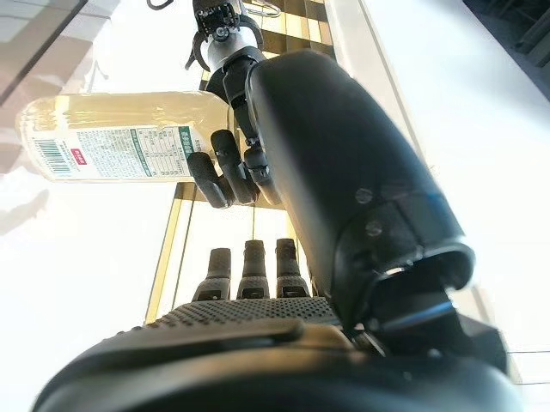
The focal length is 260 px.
How far off is point (235, 39) from whoever took this picture, in inches? 10.1 inches
What's the depth of point (184, 105) in this frame, in inches? 6.7 inches
Point (21, 95) closer than point (241, 172)? Yes or no? no
